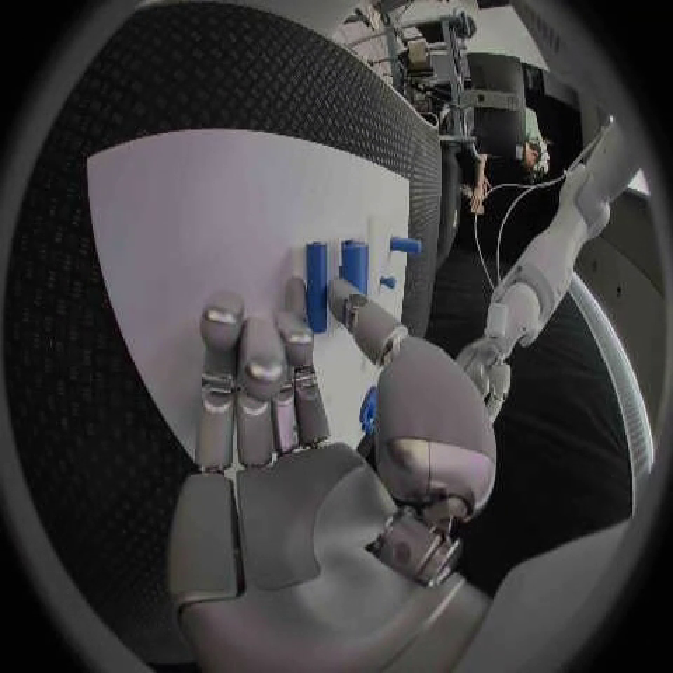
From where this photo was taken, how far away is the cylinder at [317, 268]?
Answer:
0.128 m
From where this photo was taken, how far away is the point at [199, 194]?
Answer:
0.071 m
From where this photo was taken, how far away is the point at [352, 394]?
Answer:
0.264 m
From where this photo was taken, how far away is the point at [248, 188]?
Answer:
0.091 m
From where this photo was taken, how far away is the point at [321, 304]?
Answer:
0.137 m
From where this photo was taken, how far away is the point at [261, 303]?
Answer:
0.118 m
